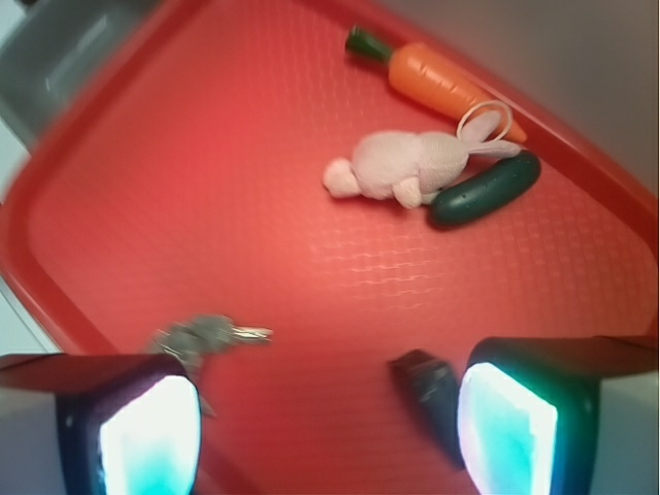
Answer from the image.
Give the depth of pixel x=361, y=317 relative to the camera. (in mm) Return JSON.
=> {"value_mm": 224}
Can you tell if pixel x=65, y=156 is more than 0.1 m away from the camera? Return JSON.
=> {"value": true}
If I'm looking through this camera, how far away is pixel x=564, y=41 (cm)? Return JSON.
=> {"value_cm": 24.6}
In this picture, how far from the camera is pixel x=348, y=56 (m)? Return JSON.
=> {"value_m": 0.247}
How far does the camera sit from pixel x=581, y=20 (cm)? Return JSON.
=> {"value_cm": 24.9}
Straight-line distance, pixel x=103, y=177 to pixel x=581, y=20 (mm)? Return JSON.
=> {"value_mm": 400}
